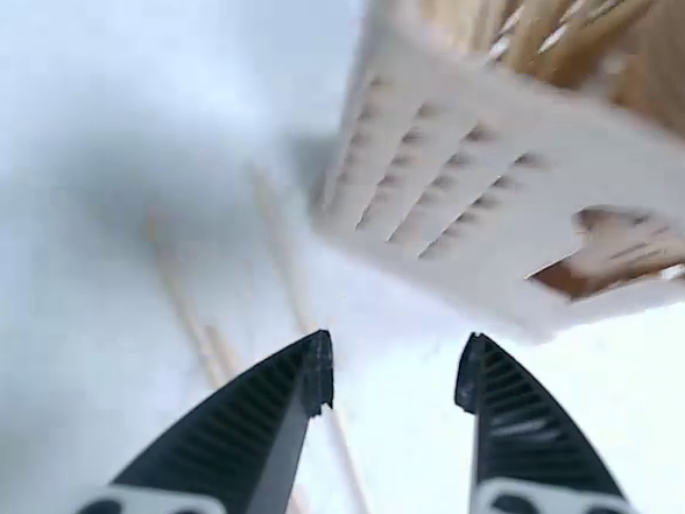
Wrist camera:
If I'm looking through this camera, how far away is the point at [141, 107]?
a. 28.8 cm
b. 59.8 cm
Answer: a
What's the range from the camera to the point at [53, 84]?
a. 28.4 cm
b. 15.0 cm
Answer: a
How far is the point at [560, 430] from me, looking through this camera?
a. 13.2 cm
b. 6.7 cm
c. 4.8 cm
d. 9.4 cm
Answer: d
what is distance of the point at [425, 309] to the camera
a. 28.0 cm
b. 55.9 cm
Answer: a
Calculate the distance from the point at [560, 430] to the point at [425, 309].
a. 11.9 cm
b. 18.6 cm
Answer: b
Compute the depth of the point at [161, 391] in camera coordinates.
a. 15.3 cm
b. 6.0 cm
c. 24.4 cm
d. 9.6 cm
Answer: c
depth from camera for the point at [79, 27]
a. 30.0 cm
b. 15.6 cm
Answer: a
